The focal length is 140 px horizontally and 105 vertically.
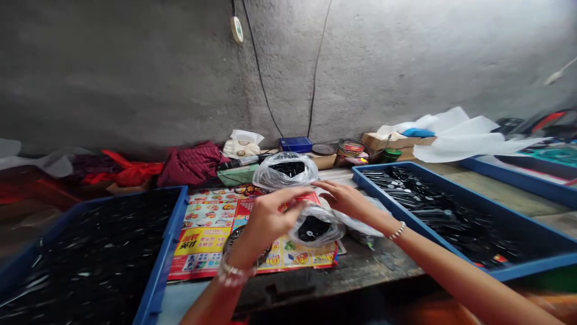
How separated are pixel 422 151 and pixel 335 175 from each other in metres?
0.48

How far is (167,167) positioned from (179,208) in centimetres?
19.5

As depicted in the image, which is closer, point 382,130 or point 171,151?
point 171,151

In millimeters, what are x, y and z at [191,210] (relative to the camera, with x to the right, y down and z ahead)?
(-305, 219, 476)

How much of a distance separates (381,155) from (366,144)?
0.321 ft

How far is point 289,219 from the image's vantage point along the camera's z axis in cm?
19.4

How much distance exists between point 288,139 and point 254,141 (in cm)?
15.9

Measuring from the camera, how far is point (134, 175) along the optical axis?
53.4cm

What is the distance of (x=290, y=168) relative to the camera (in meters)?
0.50

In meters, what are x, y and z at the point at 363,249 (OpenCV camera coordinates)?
(0.211, 0.303, 0.364)

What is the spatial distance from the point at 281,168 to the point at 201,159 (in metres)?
0.28

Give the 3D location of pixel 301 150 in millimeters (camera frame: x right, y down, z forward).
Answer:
(90, -63, 638)

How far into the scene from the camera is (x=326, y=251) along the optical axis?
357mm

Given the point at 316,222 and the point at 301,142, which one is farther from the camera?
the point at 301,142

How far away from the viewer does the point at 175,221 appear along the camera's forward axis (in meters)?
0.37

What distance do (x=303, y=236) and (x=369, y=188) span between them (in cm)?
33.3

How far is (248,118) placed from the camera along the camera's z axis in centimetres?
58.1

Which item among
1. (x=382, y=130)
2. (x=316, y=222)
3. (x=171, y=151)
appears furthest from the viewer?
(x=382, y=130)

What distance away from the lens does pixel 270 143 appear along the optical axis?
687 mm

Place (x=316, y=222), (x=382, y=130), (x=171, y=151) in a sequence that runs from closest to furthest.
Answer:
(x=316, y=222) → (x=171, y=151) → (x=382, y=130)

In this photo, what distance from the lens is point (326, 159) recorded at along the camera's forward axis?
2.102 ft

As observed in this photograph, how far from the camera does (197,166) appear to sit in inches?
19.15
